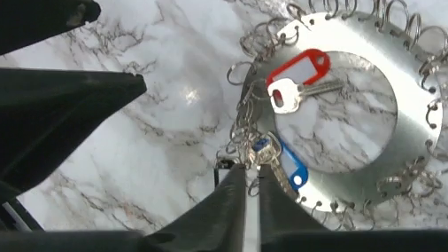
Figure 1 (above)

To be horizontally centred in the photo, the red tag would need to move left.
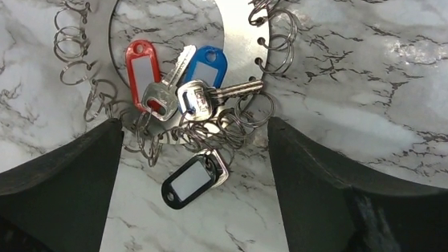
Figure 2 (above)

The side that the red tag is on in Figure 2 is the left.
